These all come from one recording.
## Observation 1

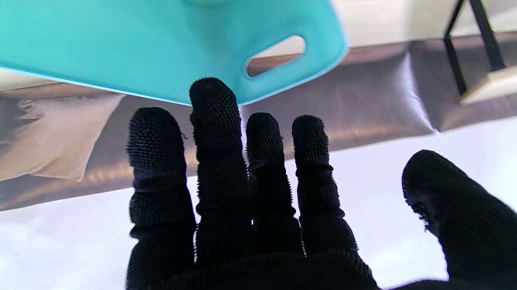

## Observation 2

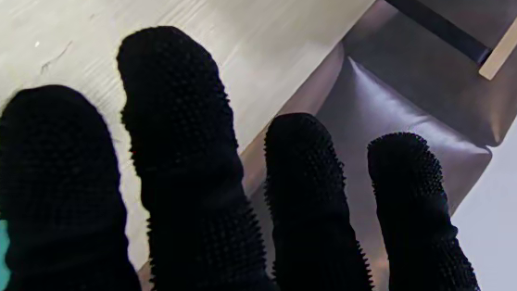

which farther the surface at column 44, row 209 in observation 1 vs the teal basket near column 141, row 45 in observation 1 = the surface at column 44, row 209 in observation 1
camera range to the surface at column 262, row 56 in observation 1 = 0.457 m
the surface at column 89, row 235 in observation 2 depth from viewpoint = 0.079 m
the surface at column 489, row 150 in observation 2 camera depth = 0.524 m
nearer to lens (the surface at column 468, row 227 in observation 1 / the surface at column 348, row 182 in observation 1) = the surface at column 468, row 227 in observation 1
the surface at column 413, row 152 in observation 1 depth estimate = 0.464 m
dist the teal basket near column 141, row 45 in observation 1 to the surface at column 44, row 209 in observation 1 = 0.394 m
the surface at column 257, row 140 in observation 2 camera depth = 0.568 m
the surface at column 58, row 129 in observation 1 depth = 0.391 m
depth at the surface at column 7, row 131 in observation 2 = 0.078 m
